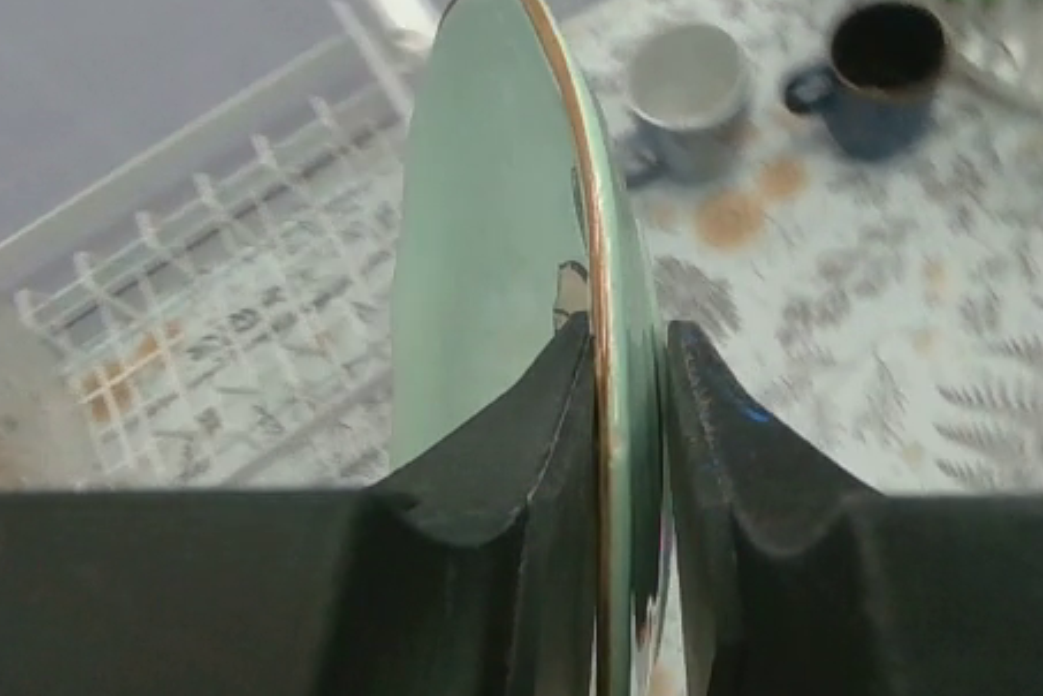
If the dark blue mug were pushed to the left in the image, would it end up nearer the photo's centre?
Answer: Yes.
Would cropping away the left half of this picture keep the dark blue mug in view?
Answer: Yes.
